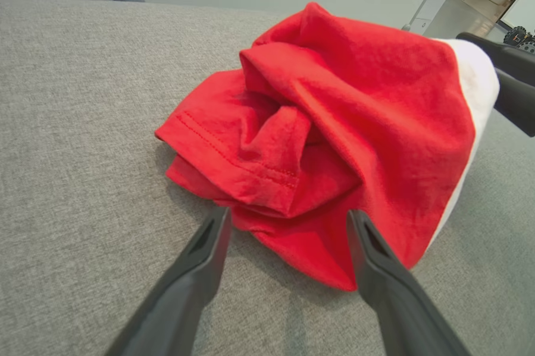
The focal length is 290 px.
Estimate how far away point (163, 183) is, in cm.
15.5
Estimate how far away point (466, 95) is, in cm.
14.2
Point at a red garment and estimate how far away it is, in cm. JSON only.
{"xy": [315, 135], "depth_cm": 12.8}
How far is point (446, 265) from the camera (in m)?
0.202
